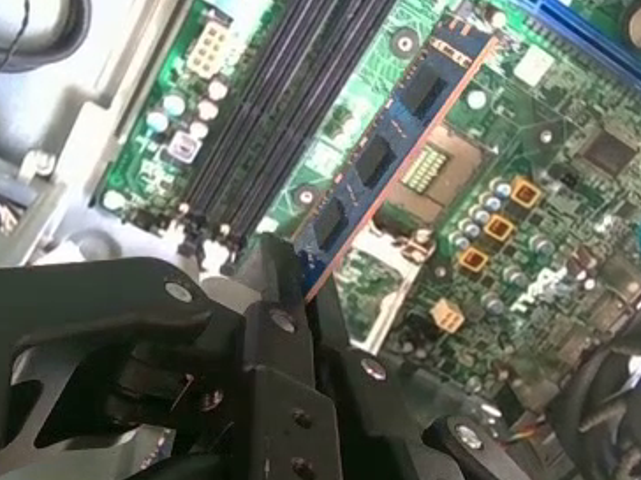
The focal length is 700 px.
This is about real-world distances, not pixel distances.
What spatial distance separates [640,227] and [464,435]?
25.6 cm

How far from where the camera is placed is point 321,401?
9.7 centimetres

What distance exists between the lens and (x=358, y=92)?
296mm

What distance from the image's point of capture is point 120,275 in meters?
0.103

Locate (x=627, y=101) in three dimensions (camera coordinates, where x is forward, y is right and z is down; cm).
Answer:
(30.9, 12.8, -5.8)

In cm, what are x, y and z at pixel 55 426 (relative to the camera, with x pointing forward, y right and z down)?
(9.6, -3.8, 2.7)

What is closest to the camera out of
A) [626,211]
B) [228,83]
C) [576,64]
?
[228,83]

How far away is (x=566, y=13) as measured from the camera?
0.937 feet

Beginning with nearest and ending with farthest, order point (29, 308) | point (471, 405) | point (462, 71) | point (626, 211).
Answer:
point (29, 308) < point (462, 71) < point (626, 211) < point (471, 405)

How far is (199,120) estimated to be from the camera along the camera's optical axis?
0.285 metres

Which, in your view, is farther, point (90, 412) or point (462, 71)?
point (462, 71)

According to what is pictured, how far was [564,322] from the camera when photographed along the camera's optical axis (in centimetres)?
35.3

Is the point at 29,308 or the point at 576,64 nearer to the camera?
the point at 29,308

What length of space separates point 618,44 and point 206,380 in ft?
0.832

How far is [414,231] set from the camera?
1.059 ft

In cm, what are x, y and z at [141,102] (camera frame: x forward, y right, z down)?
(28.7, -7.4, -5.6)

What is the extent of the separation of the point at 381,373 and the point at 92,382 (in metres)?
0.050

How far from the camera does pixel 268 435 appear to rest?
0.083m

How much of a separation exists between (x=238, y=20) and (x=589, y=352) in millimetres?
206

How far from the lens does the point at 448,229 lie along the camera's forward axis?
325 mm

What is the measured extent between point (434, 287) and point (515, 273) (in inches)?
1.47

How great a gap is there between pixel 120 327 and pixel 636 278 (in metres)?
0.295

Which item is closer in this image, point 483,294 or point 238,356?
point 238,356
